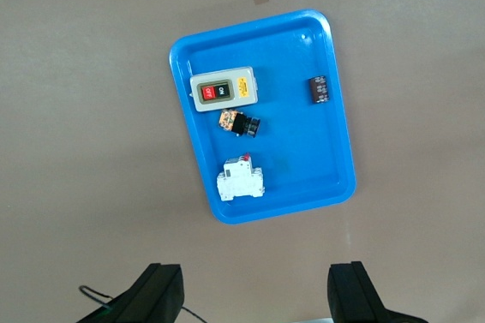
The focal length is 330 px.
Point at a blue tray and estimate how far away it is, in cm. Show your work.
Position in the image: (291, 143)
Opposite edges: (245, 22), (284, 214)
Size in pixels = √((284 − 245)² + (214 − 22)²) = 196 px
True size ≈ 32.9 cm
Distance = focal length × true size / size in pixels = 330 × 32.9 / 196 = 55.4 cm
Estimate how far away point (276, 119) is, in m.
0.582
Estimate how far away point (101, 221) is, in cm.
63.0
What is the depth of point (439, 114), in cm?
58.3
